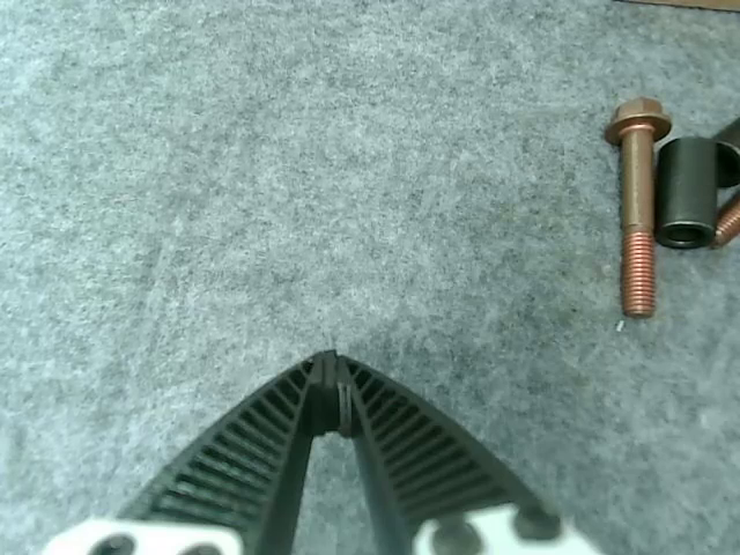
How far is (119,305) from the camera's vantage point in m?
0.164

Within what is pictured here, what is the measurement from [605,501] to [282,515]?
109 mm

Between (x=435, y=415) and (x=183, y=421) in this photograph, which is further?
(x=183, y=421)

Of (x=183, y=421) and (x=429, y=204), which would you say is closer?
(x=183, y=421)

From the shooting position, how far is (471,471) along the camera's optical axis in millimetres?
88

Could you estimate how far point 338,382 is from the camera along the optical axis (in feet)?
0.387

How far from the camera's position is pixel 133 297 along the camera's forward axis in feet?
0.542

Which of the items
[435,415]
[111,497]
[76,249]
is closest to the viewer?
[435,415]

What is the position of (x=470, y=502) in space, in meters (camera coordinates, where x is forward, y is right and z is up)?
(0.082, 0.016, -0.035)

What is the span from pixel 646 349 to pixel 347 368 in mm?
104

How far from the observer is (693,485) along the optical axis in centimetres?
15.5

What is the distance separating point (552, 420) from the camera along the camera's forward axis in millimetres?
159

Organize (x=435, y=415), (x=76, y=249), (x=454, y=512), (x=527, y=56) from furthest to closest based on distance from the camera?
(x=527, y=56)
(x=76, y=249)
(x=435, y=415)
(x=454, y=512)

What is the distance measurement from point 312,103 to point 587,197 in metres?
0.104

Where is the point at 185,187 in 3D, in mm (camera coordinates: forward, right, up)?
(178, -62, 31)

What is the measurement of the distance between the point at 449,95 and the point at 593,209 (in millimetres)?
67

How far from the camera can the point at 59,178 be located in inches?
6.98

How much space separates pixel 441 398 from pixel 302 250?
65mm

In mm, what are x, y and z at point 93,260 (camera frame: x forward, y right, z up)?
(169, -89, 5)

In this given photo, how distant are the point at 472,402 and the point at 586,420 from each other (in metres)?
0.035

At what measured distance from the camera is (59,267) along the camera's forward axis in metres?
0.167

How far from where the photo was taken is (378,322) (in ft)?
0.546

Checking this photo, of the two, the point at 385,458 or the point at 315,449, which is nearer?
the point at 385,458
